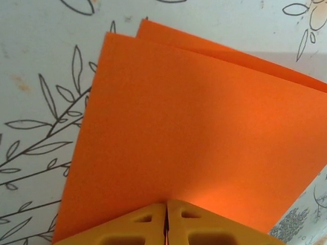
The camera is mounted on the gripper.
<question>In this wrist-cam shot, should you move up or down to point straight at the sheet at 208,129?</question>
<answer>up</answer>
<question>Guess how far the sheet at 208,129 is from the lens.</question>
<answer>approximately 0.079 m</answer>
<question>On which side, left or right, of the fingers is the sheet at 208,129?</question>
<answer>right</answer>
